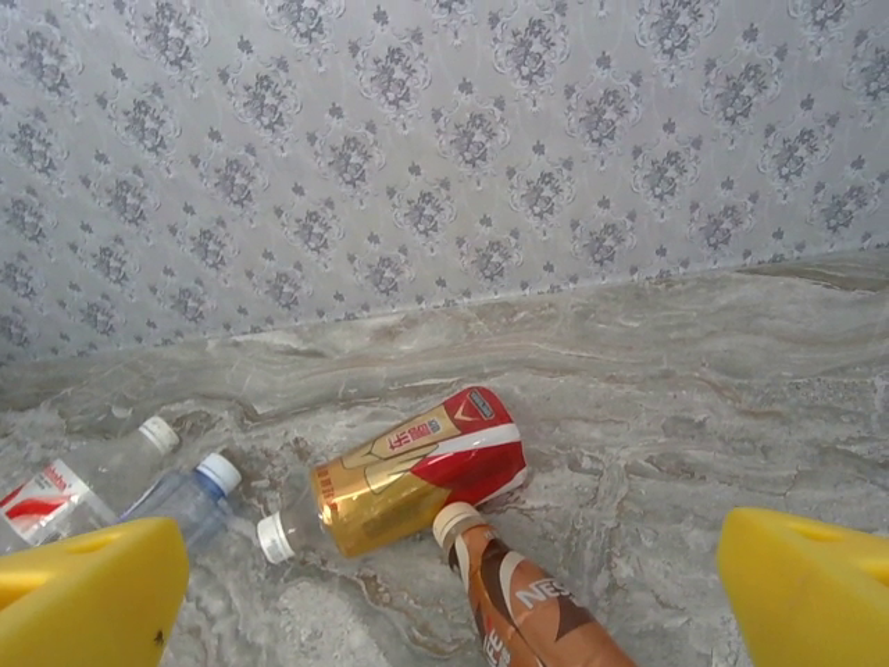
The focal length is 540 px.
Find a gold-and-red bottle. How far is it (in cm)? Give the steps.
Pixel: (410, 474)
Endpoints: (263, 548), (516, 426)
Size in pixels = √((516 - 263)² + (548 - 426)²) = 281 px
Actual size ≈ 18.1 cm
Depth = focal length · actual size / size in pixels = 540 · 18.1 / 281 = 34.8 cm
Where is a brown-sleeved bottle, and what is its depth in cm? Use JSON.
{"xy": [521, 612], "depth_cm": 27.1}
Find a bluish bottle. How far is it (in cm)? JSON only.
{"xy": [188, 507], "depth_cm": 39.0}
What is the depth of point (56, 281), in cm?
59.8
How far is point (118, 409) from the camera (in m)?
0.549
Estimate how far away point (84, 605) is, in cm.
7.1
